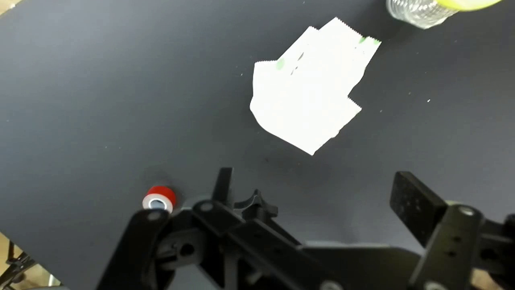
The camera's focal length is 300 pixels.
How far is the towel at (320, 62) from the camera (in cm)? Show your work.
True size ≈ 18.6 cm
Opposite edges: (279, 137), (343, 22)
Size in pixels = √((343 - 279)² + (137 - 22)²) = 132 px
Distance = focal length × true size / size in pixels = 300 × 18.6 / 132 = 42.3 cm
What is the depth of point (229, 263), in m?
0.10
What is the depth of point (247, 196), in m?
0.53
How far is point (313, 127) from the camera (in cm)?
46.1
